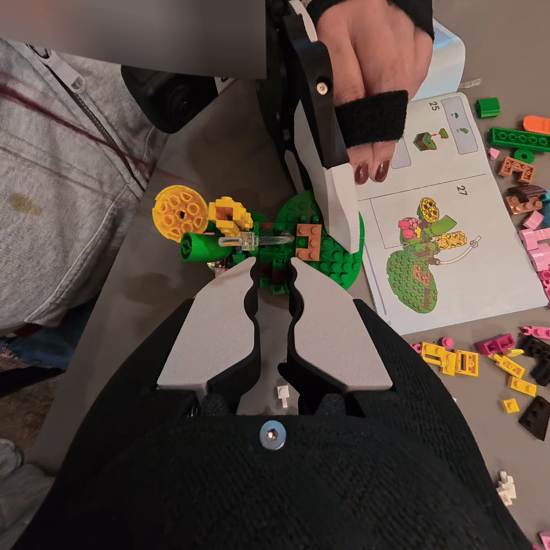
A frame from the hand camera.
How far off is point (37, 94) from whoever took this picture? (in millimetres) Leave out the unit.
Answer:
138
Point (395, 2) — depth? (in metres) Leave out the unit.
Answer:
0.128
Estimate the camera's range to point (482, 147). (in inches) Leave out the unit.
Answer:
7.8
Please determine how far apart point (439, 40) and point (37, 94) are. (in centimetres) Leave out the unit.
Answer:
31.2
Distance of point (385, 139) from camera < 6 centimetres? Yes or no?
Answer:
No.
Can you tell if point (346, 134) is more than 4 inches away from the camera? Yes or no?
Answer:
Yes.
